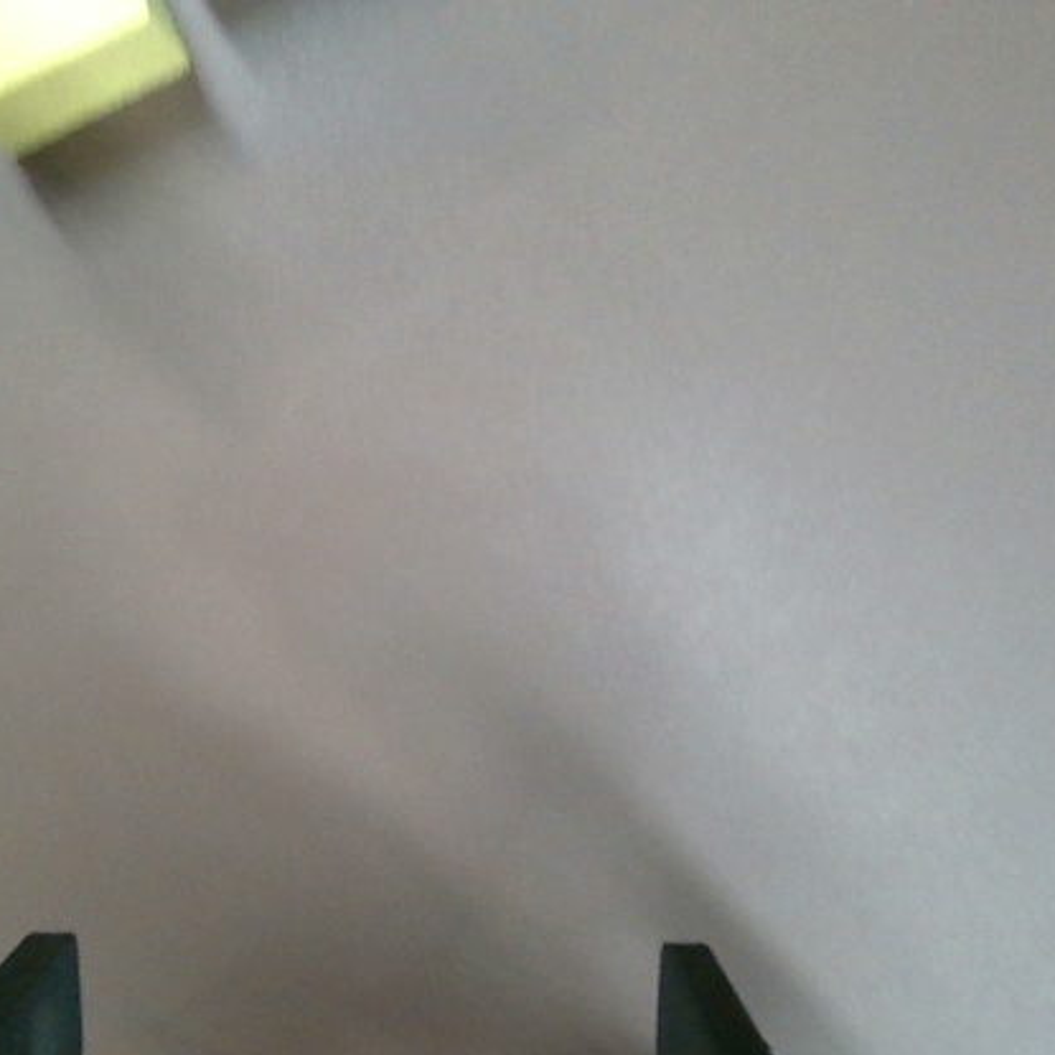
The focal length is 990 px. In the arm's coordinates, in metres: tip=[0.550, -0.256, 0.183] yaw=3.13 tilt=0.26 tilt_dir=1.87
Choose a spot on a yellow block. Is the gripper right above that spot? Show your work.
Yellow block: pixel (8, 74)
Spot straight below the gripper: (356, 620)
Gap right in the image ≈ -0.075 m
Gap up in the image ≈ 0.159 m
Image right, in the arm's axes = (cos(yaw), sin(yaw)) = (cos(3.13), sin(3.13)) = (-1.000, 0.012)
Image up, in the arm's axes = (-sin(yaw), cos(yaw)) = (-0.012, -1.000)
Move = gap right * image right + gap up * image up = -0.075 * (-1.000, 0.012) + 0.159 * (-0.012, -1.000) = (0.073, -0.160) m
Target = tip + move = (0.550, -0.256) + (0.073, -0.160) = (0.623, -0.416) m
Length of the move = sqrt(0.073^2 + (-0.160)^2) = 0.176 m
Lined up (within 0.02 m)? 0.176 >= 0.02, so no
